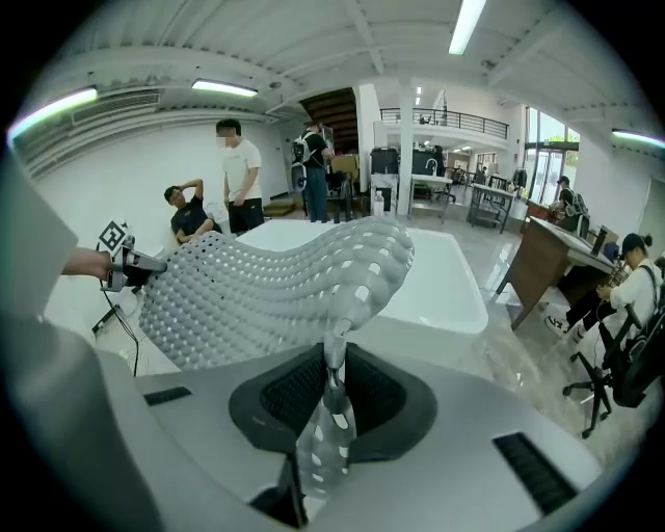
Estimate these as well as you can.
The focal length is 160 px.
Tell me which of the point at (254, 214) and the point at (414, 205) is more distant from the lens. Use a full sentence.

When the point at (254, 214) and the point at (414, 205) are compared by camera distance, the farther is the point at (414, 205).

The point at (386, 157) closer than 5 meters to the lens? True or false?

True

Quick sanity check: the point at (403, 174) more than 2 meters out from the camera? True or false?

True

how far the point at (475, 201) from the point at (386, 157)
Round it. Use a full sentence.

The Euclidean distance from the point at (475, 201) to the point at (386, 157) measures 1.9 meters.

Quick one: depth of the point at (428, 148)? Round it. Use a full sentence.

The camera is separated from the point at (428, 148) by 2.4 meters.

which one closer to camera, the point at (475, 201) or the point at (214, 211)? Use a full sentence.

When the point at (475, 201) and the point at (214, 211) are compared by distance to the camera, the closer is the point at (475, 201).

